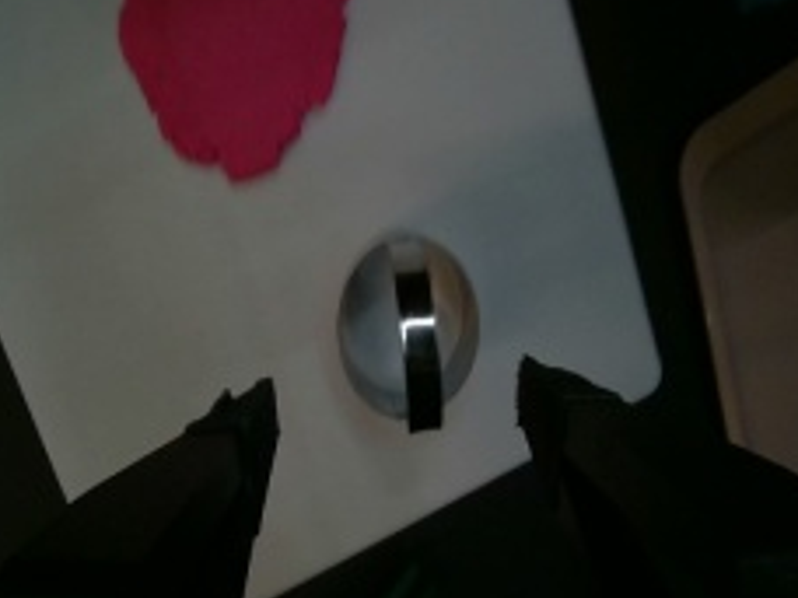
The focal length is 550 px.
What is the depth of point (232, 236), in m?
0.24
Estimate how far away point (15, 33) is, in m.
0.22
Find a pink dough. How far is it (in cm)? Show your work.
Location: (232, 22)
Edge pixels: (120, 21), (339, 43)
Span in the image = √((339 - 120)² + (43 - 21)²) = 220 px
Physical span ≈ 9.0 cm
Depth = focal length × physical span / span in the image = 550 × 9.0 / 220 = 22.5 cm
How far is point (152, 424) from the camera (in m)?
0.24
